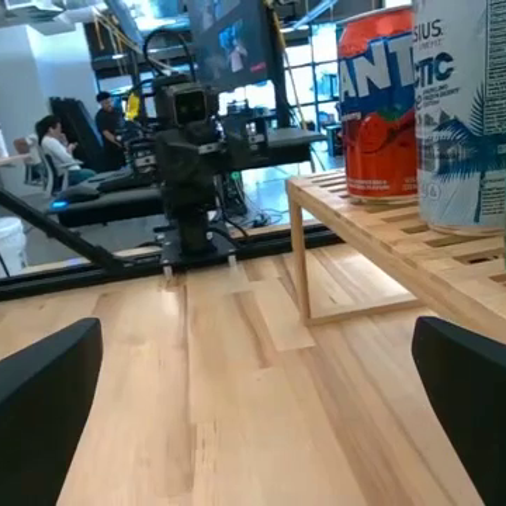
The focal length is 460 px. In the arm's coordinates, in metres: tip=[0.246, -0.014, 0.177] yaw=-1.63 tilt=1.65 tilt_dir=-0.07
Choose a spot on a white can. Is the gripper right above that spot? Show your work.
White can: pixel (463, 28)
Going straight down, the gripper lands: below the picture
Offset right in the picture ≈ 0.108 m
Offset up in the picture ≈ 0.122 m
Picture right, in the arm's axes = (cos(yaw), sin(yaw)) = (cos(-1.63), sin(-1.63)) = (-0.059, -0.998)
Picture up, in the arm's axes = (-sin(yaw), cos(yaw)) = (0.998, -0.059)
Move = offset right * picture right + offset up * picture up = 0.108 * (-0.059, -0.998) + 0.122 * (0.998, -0.059) = (0.115, -0.115) m
New position = tip + move = (0.246, -0.014) + (0.115, -0.115) = (0.361, -0.129) m
Length of the move = sqrt(0.115^2 + (-0.115)^2) = 0.163 m
Lined up (within 0.02 m)? 0.163 >= 0.02, so no
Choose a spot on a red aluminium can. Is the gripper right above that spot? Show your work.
Red aluminium can: pixel (374, 42)
Going straight down, the gripper lands: below the picture
Offset right in the picture ≈ 0.096 m
Offset up in the picture ≈ 0.205 m
Picture right, in the arm's axes = (cos(yaw), sin(yaw)) = (cos(-1.63), sin(-1.63)) = (-0.059, -0.998)
Picture up, in the arm's axes = (-sin(yaw), cos(yaw)) = (0.998, -0.059)
Move = offset right * picture right + offset up * picture up = 0.096 * (-0.059, -0.998) + 0.205 * (0.998, -0.059) = (0.199, -0.108) m
New position = tip + move = (0.246, -0.014) + (0.199, -0.108) = (0.445, -0.122) m
Length of the move = sqrt(0.199^2 + (-0.108)^2) = 0.226 m
Lined up (within 0.02 m)? 0.226 >= 0.02, so no
